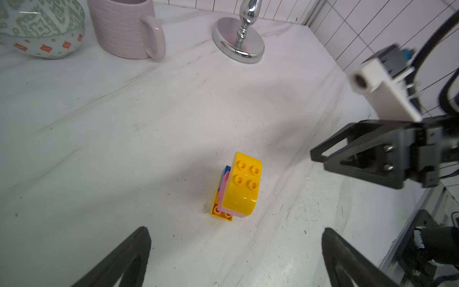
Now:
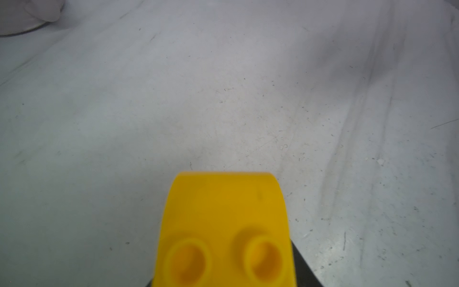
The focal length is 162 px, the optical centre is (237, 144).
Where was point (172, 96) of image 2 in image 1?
[211, 117]
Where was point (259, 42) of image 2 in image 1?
[260, 99]
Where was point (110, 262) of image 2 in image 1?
[177, 186]
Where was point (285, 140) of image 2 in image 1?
[263, 154]
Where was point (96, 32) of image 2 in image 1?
[174, 69]
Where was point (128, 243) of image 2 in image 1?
[185, 180]
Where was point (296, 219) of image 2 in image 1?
[262, 192]
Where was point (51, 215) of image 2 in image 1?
[152, 158]
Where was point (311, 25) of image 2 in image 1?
[289, 97]
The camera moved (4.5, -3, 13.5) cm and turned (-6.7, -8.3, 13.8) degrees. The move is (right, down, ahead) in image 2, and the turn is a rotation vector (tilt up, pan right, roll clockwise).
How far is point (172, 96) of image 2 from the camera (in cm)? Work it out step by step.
In image 1: (211, 117)
Lens distortion: small
Corrected for the turn = (211, 117) rotated by (6.7, 8.3, -13.8) degrees = (226, 102)
Parallax in x = 226 - 172 = 54 px
Pixels from centre = 226 - 237 = -11 px
Depth = (focal length · move right - pixels from centre · move ahead) / parallax = (162 · 4.5 - (-11) · 13.5) / 54 = (729 - (-148.5)) / 54 = 877.5 / 54 = 16.2 cm
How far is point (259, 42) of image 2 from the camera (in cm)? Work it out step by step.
In image 1: (260, 99)
Lens distortion: small, but non-square pixels can throw off triangulation
Depth ≈ 20.5 cm
